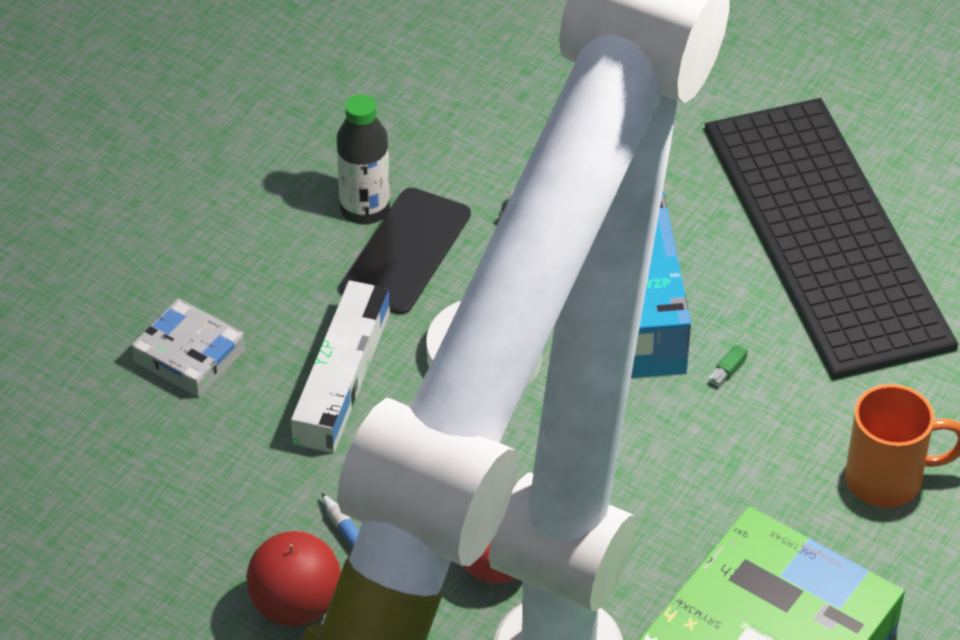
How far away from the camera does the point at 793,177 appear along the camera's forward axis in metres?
2.799

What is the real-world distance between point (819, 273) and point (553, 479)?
606 millimetres

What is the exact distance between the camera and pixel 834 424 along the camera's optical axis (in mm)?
2605

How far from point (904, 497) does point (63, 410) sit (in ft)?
2.611

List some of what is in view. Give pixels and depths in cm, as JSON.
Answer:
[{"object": "plug", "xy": [729, 365], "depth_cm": 263.5}, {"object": "box", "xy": [188, 347], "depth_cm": 263.3}]

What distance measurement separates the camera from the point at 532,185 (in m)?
1.911

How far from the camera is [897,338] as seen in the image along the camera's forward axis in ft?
8.710

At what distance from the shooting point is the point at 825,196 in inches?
109.54

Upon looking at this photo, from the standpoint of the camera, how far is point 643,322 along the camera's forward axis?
259.1 centimetres

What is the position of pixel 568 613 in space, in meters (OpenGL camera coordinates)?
(0.074, -0.246, -2.305)

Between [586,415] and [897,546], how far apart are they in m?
0.481

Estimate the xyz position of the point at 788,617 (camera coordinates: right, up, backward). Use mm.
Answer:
(267, -258, -2382)

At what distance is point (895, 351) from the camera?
8.687ft

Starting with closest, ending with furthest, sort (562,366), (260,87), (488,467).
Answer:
(488,467), (562,366), (260,87)

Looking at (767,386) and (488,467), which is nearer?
(488,467)

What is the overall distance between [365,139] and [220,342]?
0.248 meters

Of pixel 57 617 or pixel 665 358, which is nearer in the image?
pixel 57 617

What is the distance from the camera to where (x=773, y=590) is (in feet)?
7.878
